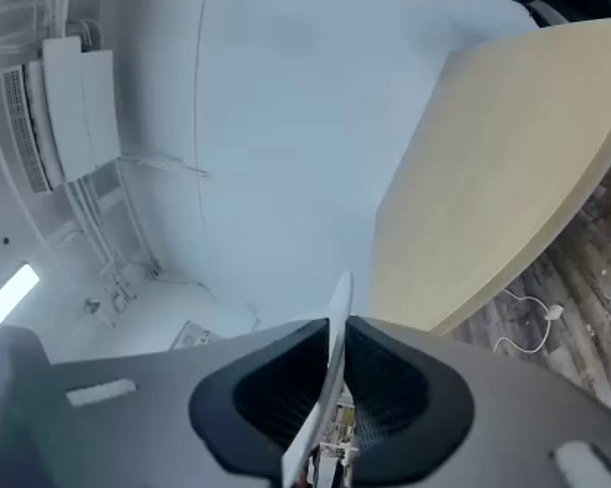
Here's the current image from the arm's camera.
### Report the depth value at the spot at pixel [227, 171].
About 1.53 m

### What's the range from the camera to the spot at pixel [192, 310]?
About 2.74 m

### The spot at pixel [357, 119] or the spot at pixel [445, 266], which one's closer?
The spot at pixel [445, 266]

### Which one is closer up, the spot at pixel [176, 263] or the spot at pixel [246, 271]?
The spot at pixel [246, 271]

